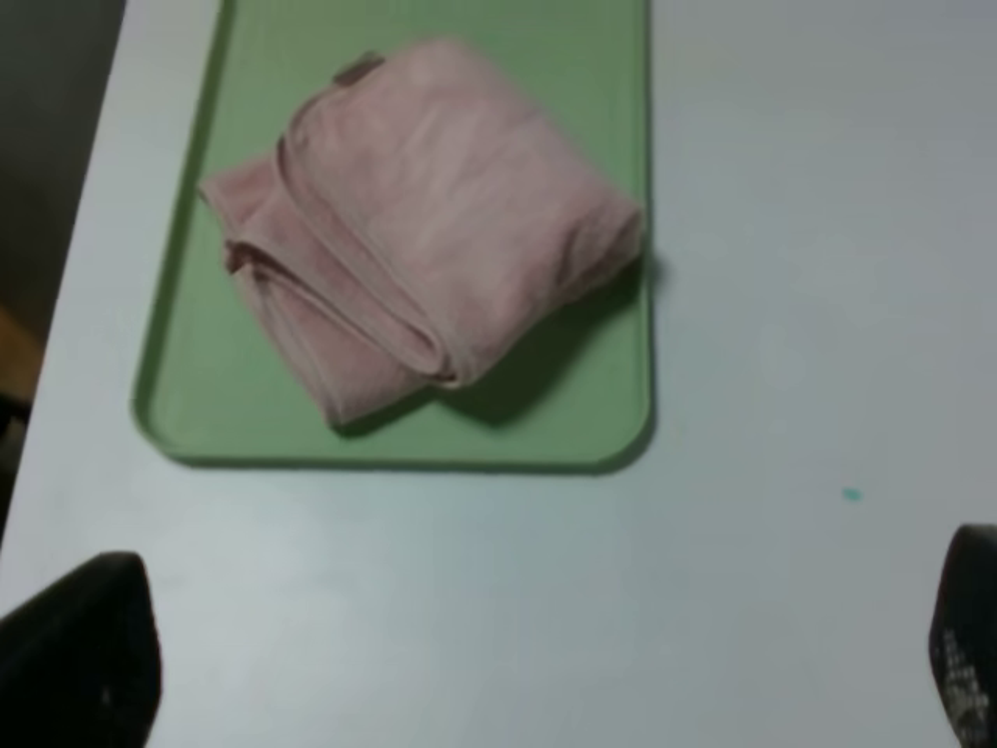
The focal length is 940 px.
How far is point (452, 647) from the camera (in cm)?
43.0
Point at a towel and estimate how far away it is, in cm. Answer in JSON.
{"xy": [422, 217], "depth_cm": 45.5}
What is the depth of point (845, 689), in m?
0.41
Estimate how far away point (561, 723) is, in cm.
41.4
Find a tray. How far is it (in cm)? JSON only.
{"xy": [577, 92], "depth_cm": 54.8}
